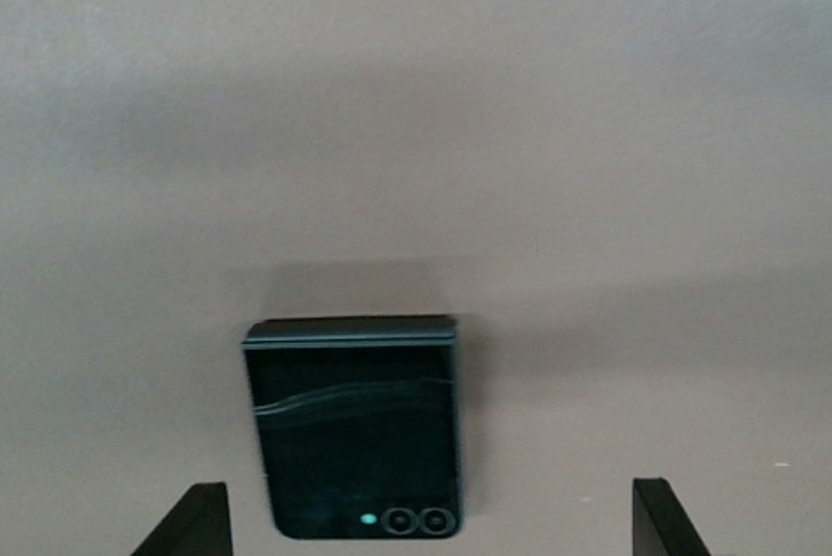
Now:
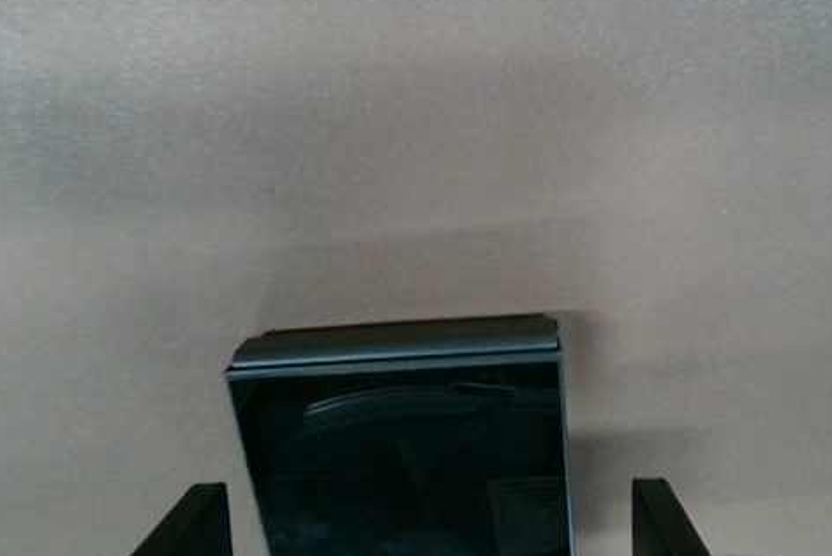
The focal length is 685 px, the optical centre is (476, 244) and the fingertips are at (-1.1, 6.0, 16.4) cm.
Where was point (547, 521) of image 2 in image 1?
[446, 448]
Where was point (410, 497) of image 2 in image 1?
[357, 430]
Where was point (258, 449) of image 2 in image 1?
[261, 395]
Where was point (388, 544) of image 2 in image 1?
[342, 461]
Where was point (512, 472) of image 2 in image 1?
[424, 413]
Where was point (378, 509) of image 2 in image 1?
[336, 437]
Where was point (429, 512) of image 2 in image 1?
[370, 440]
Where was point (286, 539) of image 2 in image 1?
[276, 455]
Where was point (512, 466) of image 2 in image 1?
[423, 410]
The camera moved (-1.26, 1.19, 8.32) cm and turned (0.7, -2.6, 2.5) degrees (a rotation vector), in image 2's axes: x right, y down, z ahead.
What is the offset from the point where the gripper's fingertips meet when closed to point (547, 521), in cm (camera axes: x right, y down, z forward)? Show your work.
Match in image 1: (446, 448)
Lens distortion: small
Without the rotation = (446, 448) rotated by (-0.7, 2.6, -2.5) degrees = (486, 457)
Disparity in y = 457 − 521 = -64 px
Pixels from centre = 457 − 244 = 213 px
Depth = (focal length × move down − pixels from centre × move ahead) / disparity = (685 × 1.19 − 213 × 8.32) / (-64) = (815.15 − 1772.16) / (-64) = -957.01 / (-64) = 15.0 cm
Right of the camera = (x − centre x) × depth / focal length = (547 − 476) × 15.0 / 685 = 1.6 cm
Down from the camera = (y − centre y) × depth / focal length = (521 − 244) × 15.0 / 685 = 6.1 cm
From the fingertips = (right, down, depth) − fingertips = (1.6, 6.1, 15.0) − (-1.1, 6.0, 16.4) = (2.7, 0.1, -1.4) cm
Between the fingers? maybe
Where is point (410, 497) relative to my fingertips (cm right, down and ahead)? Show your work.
Match in image 1: (357, 430)
Lens distortion: small
Without the rotation = (357, 430) rotated by (-0.7, 2.6, -2.5) degrees = (397, 442)
Disparity in y = 442 − 497 = -55 px
Pixels from centre = 442 − 244 = 198 px
Depth = (focal length × move down − pixels from centre × move ahead) / disparity = (685 × 1.19 − 198 × 8.32) / (-55) = (815.15 − 1647.36) / (-55) = -832.21 / (-55) = 15.1 cm
Right of the camera = (x − centre x) × depth / focal length = (410 − 476) × 15.1 / 685 = -1.5 cm
Down from the camera = (y − centre y) × depth / focal length = (497 − 244) × 15.1 / 685 = 5.6 cm
From the fingertips = (right, down, depth) − fingertips = (-1.5, 5.6, 15.1) − (-1.1, 6.0, 16.4) = (-0.4, -0.4, -1.3) cm
Between the fingers? yes
